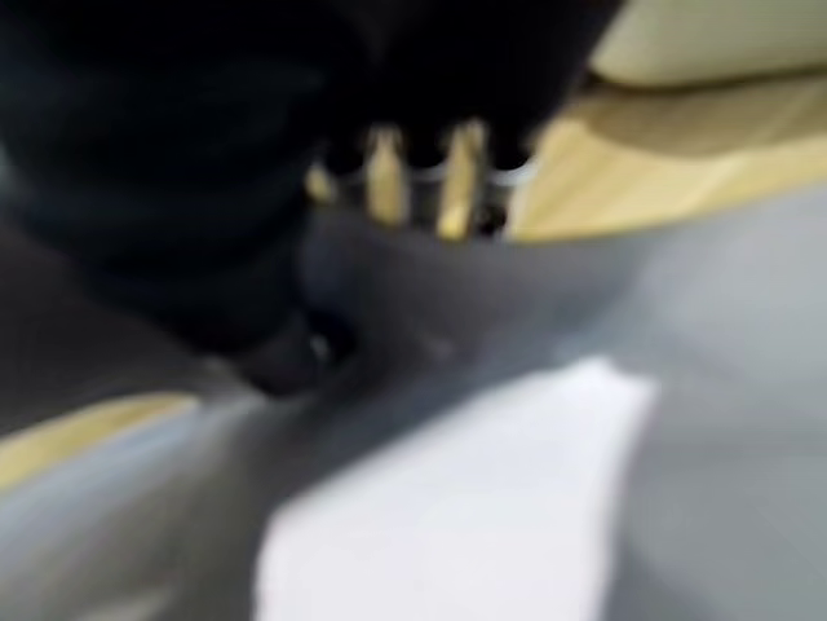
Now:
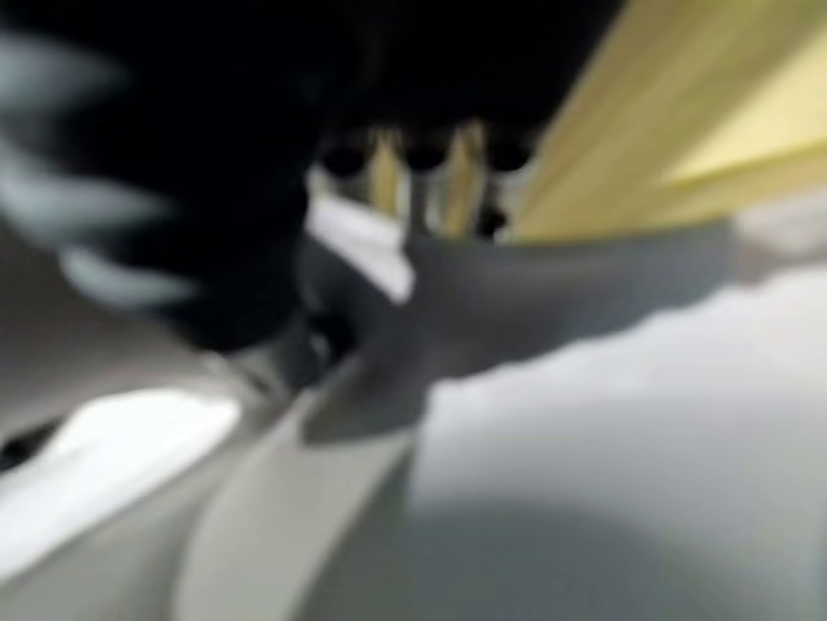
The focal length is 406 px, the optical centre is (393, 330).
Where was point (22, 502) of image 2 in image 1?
out of view
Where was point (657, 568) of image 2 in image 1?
out of view
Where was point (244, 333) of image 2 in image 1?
on the gripper
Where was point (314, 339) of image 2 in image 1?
on the gripper
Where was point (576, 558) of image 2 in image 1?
out of view
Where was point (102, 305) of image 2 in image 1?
moved
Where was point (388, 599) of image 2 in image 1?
out of view
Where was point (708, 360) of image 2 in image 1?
out of view
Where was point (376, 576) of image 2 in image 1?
out of view
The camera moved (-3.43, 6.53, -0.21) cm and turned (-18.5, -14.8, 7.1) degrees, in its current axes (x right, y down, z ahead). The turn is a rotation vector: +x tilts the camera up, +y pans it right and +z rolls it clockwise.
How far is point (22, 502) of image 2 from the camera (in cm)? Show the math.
In image 1: out of view, so can't triangulate
Depth by eye: about 10.4 cm
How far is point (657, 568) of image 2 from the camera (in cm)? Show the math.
In image 1: out of view, so can't triangulate
Depth by eye: about 8.0 cm
